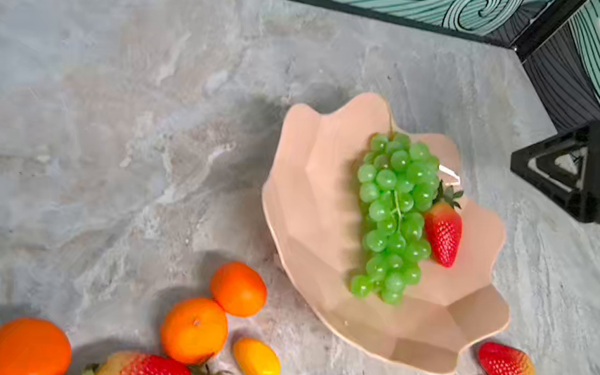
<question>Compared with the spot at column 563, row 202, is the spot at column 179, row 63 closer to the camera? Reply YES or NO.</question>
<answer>NO</answer>
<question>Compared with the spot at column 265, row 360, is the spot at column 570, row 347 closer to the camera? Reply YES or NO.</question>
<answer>NO</answer>
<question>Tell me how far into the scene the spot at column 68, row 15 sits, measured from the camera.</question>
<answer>443 mm</answer>
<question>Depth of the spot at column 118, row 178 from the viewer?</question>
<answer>386 mm</answer>
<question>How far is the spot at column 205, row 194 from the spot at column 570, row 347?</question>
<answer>439 mm</answer>
